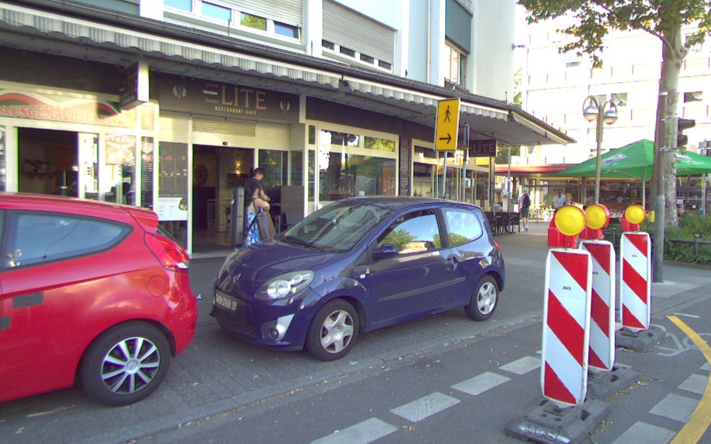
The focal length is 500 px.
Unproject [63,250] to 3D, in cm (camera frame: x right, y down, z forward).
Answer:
(-201, 19, 358)

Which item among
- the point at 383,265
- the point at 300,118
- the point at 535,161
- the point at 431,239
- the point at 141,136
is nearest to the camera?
the point at 383,265

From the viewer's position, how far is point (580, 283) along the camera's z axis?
336 inches

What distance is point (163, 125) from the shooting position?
10.0 meters

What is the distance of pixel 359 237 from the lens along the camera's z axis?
4974mm

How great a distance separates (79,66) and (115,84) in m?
0.58

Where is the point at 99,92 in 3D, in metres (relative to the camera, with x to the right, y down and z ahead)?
(-4.34, -2.12, 8.67)

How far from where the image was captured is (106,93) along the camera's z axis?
8.74m

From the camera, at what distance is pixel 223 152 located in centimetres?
1667

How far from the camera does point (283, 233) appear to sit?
5799 mm

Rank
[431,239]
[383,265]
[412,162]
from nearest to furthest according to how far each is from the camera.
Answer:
1. [383,265]
2. [431,239]
3. [412,162]

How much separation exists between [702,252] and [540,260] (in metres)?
3.50

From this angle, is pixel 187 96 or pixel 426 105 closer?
pixel 187 96

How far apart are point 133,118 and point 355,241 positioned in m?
5.93

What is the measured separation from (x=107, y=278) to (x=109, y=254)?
162 mm

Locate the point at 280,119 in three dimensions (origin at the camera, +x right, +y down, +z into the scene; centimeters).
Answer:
(-171, -228, 1155)

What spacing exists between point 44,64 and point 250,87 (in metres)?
3.55

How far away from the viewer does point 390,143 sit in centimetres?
1401

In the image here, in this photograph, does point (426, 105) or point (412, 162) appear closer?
point (426, 105)

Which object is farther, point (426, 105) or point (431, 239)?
point (426, 105)

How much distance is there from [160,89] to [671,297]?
9.20m

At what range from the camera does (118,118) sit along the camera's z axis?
891cm

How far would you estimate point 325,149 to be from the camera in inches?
478
